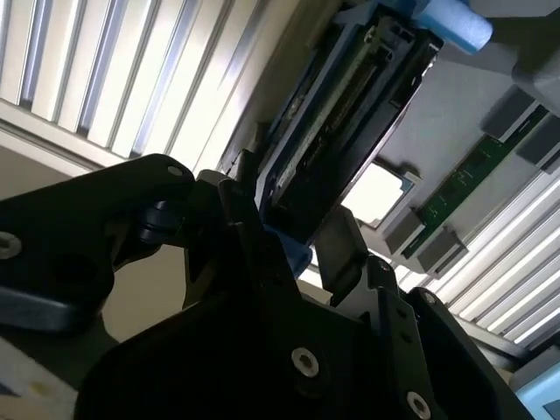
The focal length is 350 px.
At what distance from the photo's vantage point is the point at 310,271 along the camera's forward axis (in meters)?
0.322

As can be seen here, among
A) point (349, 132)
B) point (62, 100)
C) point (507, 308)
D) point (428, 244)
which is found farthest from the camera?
point (507, 308)

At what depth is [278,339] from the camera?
0.067 metres

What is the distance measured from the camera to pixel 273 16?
216 millimetres

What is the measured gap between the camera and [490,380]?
0.280ft

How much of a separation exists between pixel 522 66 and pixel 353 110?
5.9 centimetres

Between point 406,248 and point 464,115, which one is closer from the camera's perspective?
point 464,115

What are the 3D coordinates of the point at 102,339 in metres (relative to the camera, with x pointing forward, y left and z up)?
(0.064, 0.033, -0.025)

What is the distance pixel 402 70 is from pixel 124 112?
221 mm

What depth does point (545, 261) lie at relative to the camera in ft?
1.013

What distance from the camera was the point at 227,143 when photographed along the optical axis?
260 mm

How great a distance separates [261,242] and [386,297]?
3.8 cm

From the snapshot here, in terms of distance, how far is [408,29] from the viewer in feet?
0.275

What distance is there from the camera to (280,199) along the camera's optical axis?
11.0 centimetres

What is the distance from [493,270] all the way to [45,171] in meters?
0.398

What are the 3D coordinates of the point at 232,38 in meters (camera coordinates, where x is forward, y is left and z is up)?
(0.224, 0.030, 0.110)

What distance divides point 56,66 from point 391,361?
0.903 ft

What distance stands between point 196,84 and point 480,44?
0.655ft

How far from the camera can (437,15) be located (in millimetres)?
74

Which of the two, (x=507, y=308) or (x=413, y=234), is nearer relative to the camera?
(x=413, y=234)

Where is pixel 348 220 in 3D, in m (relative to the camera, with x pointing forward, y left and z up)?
(0.141, -0.028, -0.005)

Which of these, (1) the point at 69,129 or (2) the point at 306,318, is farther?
(1) the point at 69,129

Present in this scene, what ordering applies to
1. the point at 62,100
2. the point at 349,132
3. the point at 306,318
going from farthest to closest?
the point at 62,100, the point at 349,132, the point at 306,318
